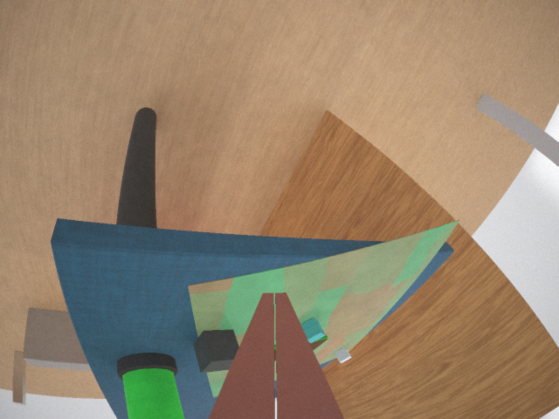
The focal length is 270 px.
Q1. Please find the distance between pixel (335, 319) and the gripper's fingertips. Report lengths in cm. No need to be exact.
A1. 36 cm

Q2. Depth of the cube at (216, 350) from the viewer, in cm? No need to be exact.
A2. 28 cm

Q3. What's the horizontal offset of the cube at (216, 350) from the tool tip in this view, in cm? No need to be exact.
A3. left by 7 cm

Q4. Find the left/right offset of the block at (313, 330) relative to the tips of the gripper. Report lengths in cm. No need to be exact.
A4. right by 6 cm

